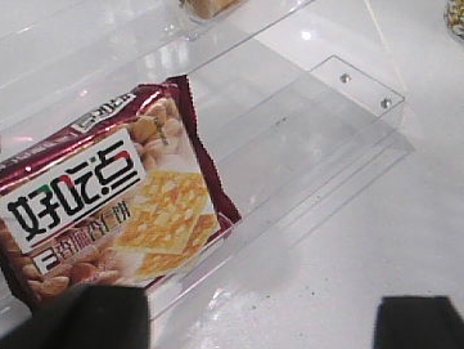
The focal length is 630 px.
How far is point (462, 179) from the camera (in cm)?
48.6
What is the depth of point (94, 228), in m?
0.359
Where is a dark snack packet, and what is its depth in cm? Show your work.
Location: (113, 202)
Edges: (0, 266), (205, 152)
Apparent span = √((205 - 0)² + (266 - 152)²) = 235 px
True span ≈ 13.5 cm
Depth = focal length × true span / apparent span = 630 × 13.5 / 235 = 36.2 cm
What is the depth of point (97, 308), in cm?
10.8
